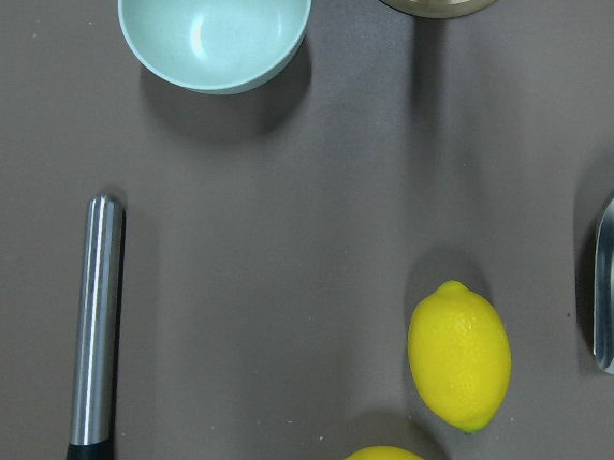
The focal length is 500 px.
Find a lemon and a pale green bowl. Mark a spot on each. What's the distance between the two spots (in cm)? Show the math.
Lemon: at (458, 350), depth ≈ 29.7 cm
Pale green bowl: at (213, 15), depth ≈ 39.4 cm
Offset in the image plane ≈ 29.3 cm
Depth offset = 39.4 - 29.7 = 9.7 cm
Straight-line distance = sqrt(offset in the image plane^2 + depth offset^2) = sqrt(29.3^2 + 9.7^2) = 30.9 cm
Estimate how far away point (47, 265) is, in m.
0.377
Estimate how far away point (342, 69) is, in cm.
39.0
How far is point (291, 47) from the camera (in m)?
0.336
